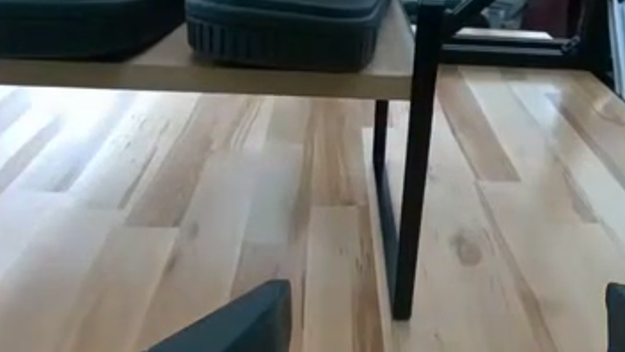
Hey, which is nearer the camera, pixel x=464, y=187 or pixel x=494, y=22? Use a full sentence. Looking at pixel x=464, y=187 and pixel x=494, y=22, what sits nearer the lens is pixel x=464, y=187.
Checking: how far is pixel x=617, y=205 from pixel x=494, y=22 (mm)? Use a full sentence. distance from pixel x=617, y=205 to pixel x=494, y=22 is roughly 465 millimeters
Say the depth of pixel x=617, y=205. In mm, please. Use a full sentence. The camera sees pixel x=617, y=205 at a depth of 441 millimeters.
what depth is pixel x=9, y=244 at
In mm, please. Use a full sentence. The estimated depth of pixel x=9, y=244 from the camera is 400 millimeters.
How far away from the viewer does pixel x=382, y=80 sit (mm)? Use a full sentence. From the lens, pixel x=382, y=80 is about 253 millimeters away.
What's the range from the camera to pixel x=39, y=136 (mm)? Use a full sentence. The depth at pixel x=39, y=136 is 542 millimeters.
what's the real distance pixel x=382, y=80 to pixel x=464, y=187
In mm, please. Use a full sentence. distance from pixel x=382, y=80 to pixel x=464, y=187 is roughly 240 millimeters
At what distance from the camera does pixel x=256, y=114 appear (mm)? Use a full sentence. Pixel x=256, y=114 sits 591 millimeters from the camera.
